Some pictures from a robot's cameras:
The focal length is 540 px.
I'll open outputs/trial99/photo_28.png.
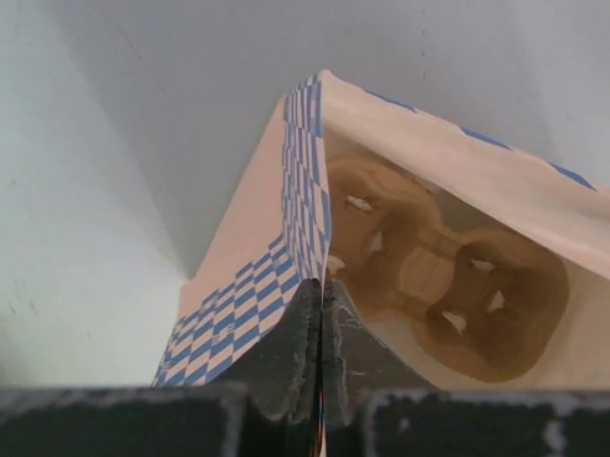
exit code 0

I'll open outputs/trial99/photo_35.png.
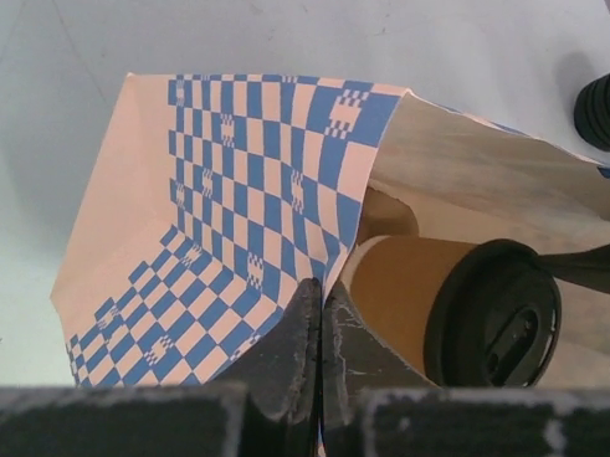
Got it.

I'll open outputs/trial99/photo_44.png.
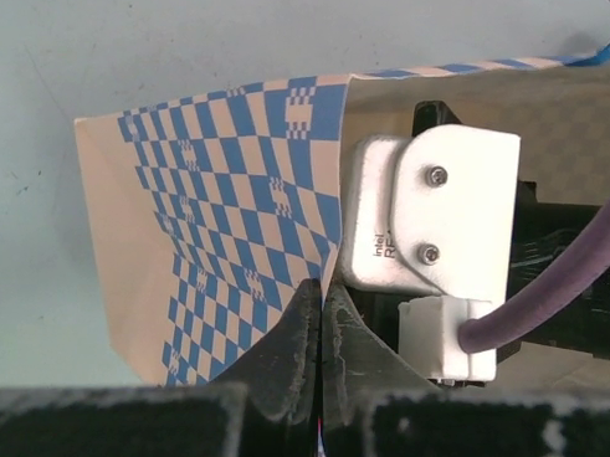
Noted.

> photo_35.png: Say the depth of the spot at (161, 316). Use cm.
The camera is 22.2 cm from the spot at (161, 316).
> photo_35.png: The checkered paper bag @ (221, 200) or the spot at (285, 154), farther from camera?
Looks like the checkered paper bag @ (221, 200).
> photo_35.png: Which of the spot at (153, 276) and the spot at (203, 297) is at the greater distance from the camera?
My answer is the spot at (153, 276).
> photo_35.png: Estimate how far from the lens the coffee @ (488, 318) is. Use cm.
Looks like 24.0 cm.
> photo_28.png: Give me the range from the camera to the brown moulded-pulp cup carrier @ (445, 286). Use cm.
37.1 cm from the camera.
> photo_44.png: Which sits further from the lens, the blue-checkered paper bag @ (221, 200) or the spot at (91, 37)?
The spot at (91, 37), I'd say.
